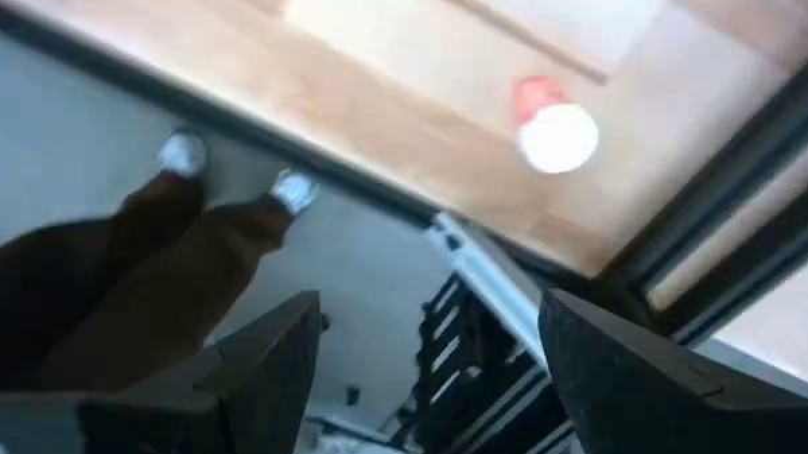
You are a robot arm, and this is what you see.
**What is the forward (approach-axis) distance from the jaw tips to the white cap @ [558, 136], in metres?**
0.078

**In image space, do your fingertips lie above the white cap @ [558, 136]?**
no

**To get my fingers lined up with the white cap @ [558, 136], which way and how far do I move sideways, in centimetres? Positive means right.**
+5.5

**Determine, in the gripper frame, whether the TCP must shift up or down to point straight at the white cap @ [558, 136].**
up

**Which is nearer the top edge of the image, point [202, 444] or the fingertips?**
the fingertips

